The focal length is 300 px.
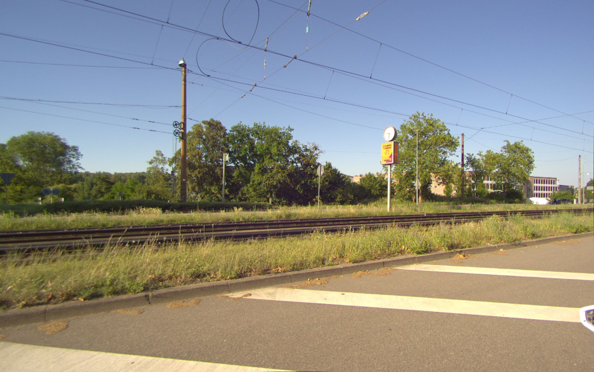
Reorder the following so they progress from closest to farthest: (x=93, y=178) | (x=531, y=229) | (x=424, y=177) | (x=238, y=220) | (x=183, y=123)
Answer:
(x=531, y=229), (x=238, y=220), (x=183, y=123), (x=424, y=177), (x=93, y=178)

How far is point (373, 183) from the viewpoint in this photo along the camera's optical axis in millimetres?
52680

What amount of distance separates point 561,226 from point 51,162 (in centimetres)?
9005

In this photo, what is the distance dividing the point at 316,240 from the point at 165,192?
4368cm

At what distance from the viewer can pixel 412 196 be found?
50.2 meters

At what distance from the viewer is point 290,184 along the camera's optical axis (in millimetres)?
42942

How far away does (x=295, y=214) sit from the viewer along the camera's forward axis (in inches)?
589

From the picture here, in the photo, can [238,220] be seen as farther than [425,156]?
No

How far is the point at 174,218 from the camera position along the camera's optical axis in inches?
485

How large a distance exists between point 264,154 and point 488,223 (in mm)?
35866

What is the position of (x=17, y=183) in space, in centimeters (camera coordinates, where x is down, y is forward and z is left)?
(-85, 6510, 6028)

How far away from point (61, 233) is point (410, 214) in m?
17.0

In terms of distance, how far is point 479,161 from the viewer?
51.0m

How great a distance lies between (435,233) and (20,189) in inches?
3482

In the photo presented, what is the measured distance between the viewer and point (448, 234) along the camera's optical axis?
855 centimetres

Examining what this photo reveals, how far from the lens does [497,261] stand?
6377 mm

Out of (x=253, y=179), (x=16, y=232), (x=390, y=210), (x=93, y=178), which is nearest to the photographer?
(x=16, y=232)

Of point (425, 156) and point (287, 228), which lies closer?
point (287, 228)

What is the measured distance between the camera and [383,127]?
778 inches

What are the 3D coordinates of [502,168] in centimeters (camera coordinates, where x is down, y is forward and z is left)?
(-344, 5617, -3756)

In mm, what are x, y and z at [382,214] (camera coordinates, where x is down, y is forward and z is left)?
(1417, 16757, -4564)

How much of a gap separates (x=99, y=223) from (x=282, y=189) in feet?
105

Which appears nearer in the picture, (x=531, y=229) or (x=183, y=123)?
(x=531, y=229)
